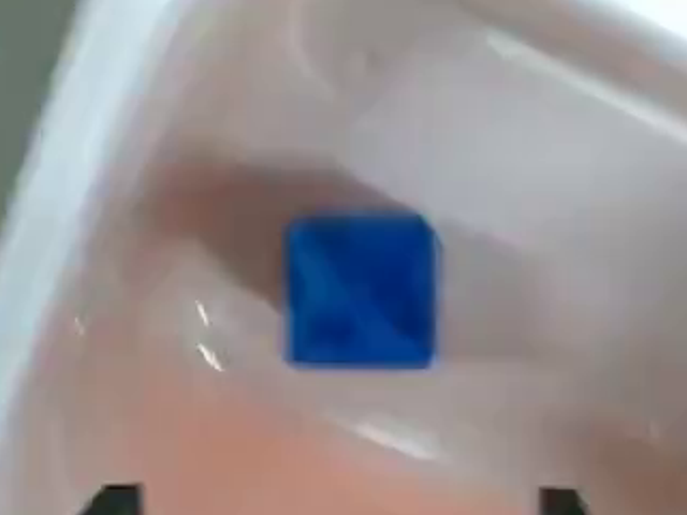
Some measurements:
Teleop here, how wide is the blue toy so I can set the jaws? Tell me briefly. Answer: Looks like 2.3in.
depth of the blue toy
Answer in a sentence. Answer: Its depth is about 12.1in.
